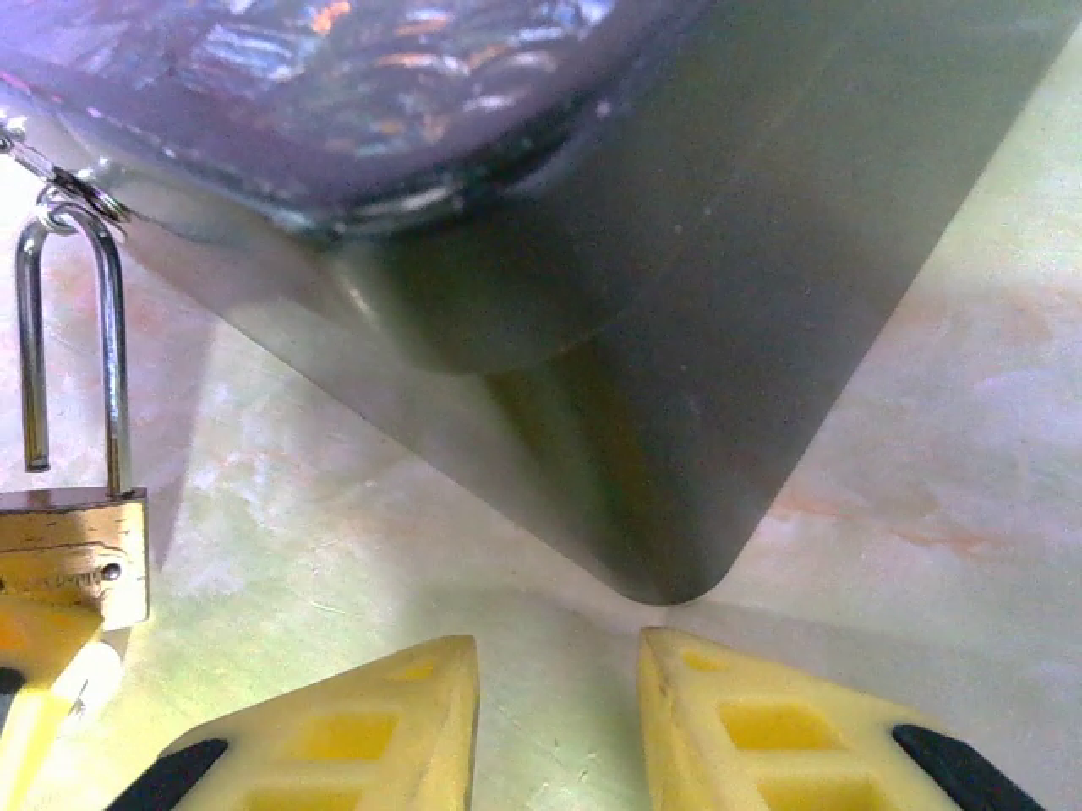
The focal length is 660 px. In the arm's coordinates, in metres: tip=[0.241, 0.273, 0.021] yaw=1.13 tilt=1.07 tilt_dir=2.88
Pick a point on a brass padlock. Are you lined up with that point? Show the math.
Brass padlock: pixel (73, 541)
Where the gripper would land if lowered vertically: (582, 681)
Error right in the image ≈ -0.087 m
Error up in the image ≈ 0.027 m
Image right, in the arm's axes = (cos(yaw), sin(yaw)) = (cos(1.13), sin(1.13)) = (0.427, 0.904)
Image up, in the arm's axes = (-sin(yaw), cos(yaw)) = (-0.904, 0.427)
Move = error right * image right + error up * image up = -0.087 * (0.427, 0.904) + 0.027 * (-0.904, 0.427) = (-0.062, -0.067) m
Goal = tip + move = (0.241, 0.273) + (-0.062, -0.067) = (0.179, 0.206) m
Length of the move = sqrt((-0.062)^2 + (-0.067)^2) = 0.091 m
Lined up (within 0.02 m)? 0.091 >= 0.02, so no
